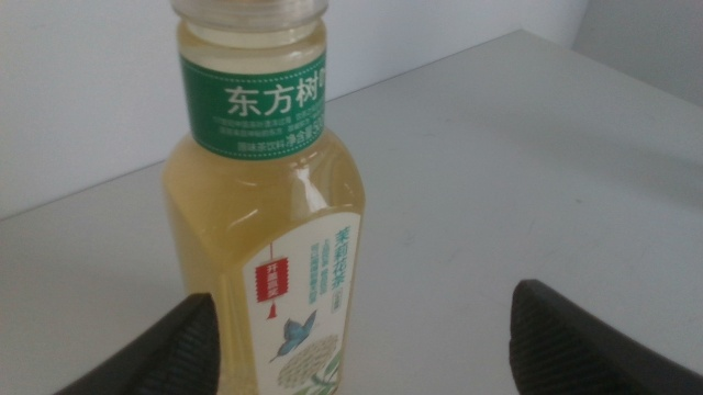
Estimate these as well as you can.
the move, not forward, that aims the claw at the tea bottle @ (264, 209)?
[a] 29 mm left; 18 mm up
[b] 29 mm right; 18 mm up

a

How much more forward travel do the fingers need to be level with the tea bottle @ (264, 209)?
[a] 99 mm
[b] 30 mm
[c] 178 mm
[d] 55 mm

b

